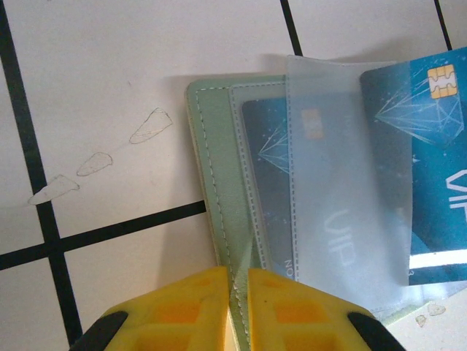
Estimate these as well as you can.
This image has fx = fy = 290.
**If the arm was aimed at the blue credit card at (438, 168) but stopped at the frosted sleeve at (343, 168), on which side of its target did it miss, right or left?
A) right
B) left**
B

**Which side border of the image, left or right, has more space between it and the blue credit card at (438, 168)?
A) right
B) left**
B

